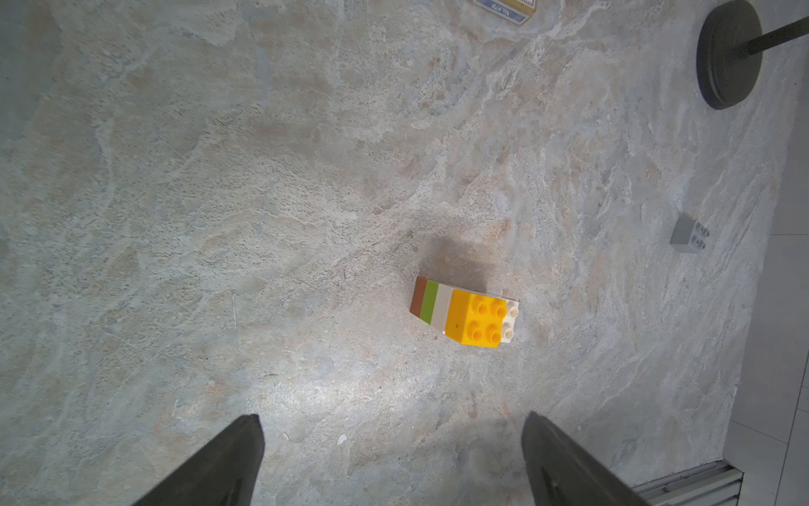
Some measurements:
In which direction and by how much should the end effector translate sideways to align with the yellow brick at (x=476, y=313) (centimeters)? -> right by 5.3
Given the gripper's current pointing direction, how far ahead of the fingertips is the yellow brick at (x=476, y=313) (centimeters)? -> 8.4
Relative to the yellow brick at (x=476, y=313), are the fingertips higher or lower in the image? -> lower
